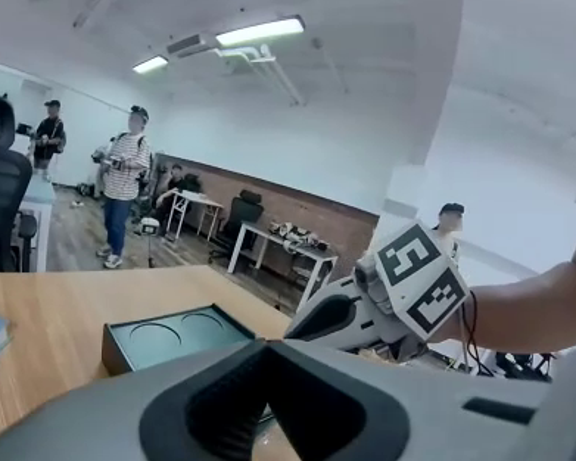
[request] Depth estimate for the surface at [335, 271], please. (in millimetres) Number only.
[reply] 3142
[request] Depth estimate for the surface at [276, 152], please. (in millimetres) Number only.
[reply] 3496
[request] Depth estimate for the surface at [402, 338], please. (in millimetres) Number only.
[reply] 184
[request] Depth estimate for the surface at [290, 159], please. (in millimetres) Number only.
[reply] 3395
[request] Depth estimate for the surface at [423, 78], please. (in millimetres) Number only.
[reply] 1150
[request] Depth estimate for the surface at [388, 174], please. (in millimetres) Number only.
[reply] 2847
